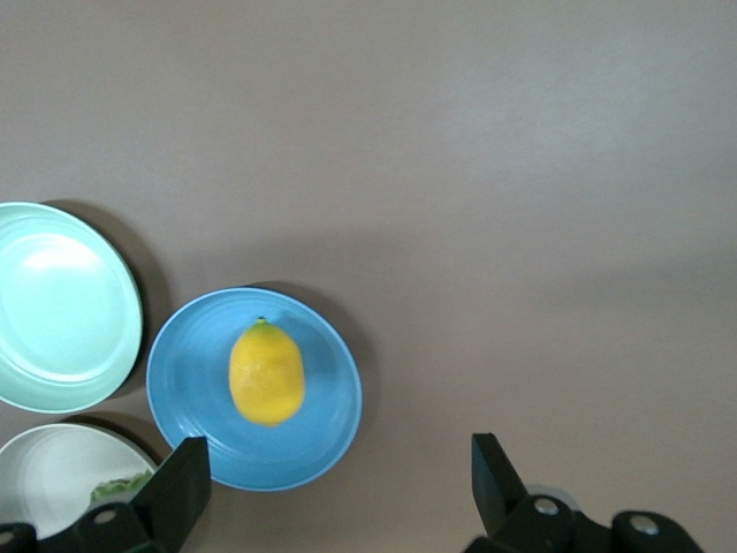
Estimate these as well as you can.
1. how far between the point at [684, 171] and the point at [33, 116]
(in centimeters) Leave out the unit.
55.0
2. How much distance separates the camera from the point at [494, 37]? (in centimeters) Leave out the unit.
34.5
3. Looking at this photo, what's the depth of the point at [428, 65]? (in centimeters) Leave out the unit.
35.3
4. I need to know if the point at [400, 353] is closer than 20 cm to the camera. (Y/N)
N
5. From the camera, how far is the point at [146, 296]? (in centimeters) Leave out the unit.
41.3
